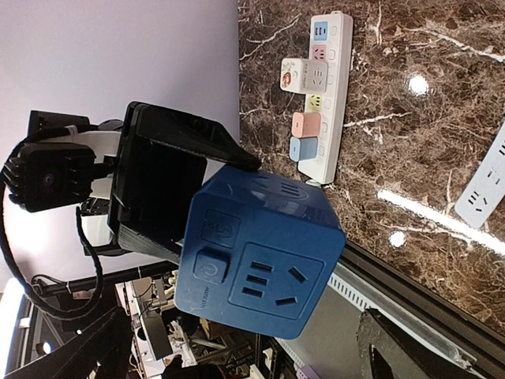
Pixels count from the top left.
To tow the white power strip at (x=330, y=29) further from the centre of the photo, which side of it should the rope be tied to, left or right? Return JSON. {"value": "right"}
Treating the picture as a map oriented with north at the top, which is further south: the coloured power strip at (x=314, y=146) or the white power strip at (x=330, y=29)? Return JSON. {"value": "the coloured power strip"}
